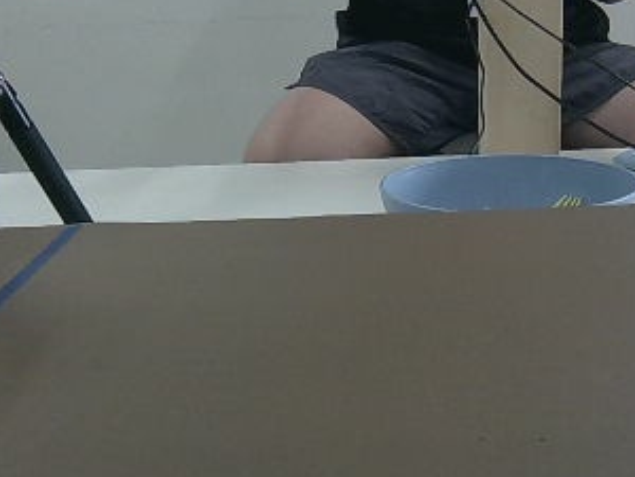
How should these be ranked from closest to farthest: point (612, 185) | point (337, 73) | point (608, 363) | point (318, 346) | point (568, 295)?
1. point (608, 363)
2. point (318, 346)
3. point (568, 295)
4. point (612, 185)
5. point (337, 73)

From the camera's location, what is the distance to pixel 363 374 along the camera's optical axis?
0.407m

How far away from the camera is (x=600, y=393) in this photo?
376 mm

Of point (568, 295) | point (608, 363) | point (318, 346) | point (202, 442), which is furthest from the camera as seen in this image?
point (568, 295)

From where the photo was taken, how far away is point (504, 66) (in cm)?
120.7

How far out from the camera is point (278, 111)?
1.432 m

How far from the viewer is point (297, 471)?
33.3 centimetres

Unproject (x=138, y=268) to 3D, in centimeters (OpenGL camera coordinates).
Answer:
(-10.2, -1.7, -56.5)

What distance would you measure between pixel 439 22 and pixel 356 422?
1.249 metres

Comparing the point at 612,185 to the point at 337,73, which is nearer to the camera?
the point at 612,185

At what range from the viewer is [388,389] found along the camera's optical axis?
0.392 metres

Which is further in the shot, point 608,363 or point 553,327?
point 553,327

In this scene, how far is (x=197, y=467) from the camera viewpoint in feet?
1.118

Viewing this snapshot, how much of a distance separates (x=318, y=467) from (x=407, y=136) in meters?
1.152

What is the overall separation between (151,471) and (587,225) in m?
0.349

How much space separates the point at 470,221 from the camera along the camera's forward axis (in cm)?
61.9

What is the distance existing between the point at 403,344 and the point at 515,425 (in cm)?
8.8

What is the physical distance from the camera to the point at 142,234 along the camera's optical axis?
633mm

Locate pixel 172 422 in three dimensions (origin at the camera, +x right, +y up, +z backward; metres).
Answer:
(-0.055, -0.070, -0.374)

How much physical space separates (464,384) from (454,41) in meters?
1.209

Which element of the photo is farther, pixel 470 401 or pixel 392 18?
pixel 392 18

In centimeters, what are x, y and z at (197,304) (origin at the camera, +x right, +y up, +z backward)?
(-6.0, -3.3, -50.1)

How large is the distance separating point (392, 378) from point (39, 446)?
13.9 cm
